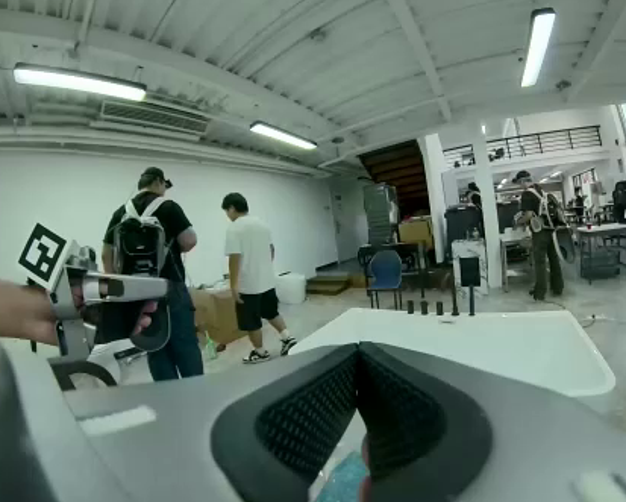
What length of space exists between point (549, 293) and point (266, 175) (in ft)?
16.426

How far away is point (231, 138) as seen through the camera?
354.7 centimetres

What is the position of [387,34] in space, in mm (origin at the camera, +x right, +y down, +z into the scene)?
(567, -1918, 1462)

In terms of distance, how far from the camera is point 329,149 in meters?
4.282

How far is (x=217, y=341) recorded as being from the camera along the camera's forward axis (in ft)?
9.127

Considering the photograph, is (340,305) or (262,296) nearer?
(262,296)

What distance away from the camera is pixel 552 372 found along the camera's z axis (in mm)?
543

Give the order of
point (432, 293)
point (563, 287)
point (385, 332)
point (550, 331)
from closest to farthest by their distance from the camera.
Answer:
1. point (550, 331)
2. point (385, 332)
3. point (563, 287)
4. point (432, 293)

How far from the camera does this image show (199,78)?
1.726 metres

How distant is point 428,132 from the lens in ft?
10.385

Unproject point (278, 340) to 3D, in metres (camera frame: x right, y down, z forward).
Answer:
(-0.428, 1.050, 2.696)

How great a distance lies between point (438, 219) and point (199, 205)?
396.2cm

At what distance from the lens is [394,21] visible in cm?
130.6

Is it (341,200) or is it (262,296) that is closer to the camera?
(262,296)

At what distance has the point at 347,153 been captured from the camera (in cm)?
404.4

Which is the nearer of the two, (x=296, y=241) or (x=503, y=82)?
(x=503, y=82)

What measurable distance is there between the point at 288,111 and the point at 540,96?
371.4 centimetres

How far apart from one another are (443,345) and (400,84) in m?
2.823

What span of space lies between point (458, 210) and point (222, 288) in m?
3.737

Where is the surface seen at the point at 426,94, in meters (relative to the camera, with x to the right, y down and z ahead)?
(1.446, -2.096, 2.418)

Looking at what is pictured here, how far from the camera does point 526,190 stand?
76.91 inches

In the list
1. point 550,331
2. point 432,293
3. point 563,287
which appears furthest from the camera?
point 432,293

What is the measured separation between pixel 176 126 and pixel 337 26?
2089 mm
